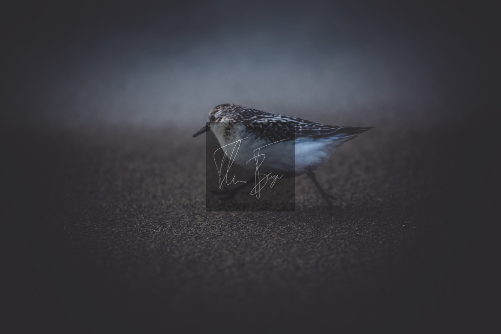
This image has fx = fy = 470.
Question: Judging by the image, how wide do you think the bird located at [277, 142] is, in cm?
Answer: 6.0 centimeters.

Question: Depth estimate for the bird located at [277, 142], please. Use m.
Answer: 0.489 meters.

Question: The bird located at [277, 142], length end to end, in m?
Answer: 0.180 meters.

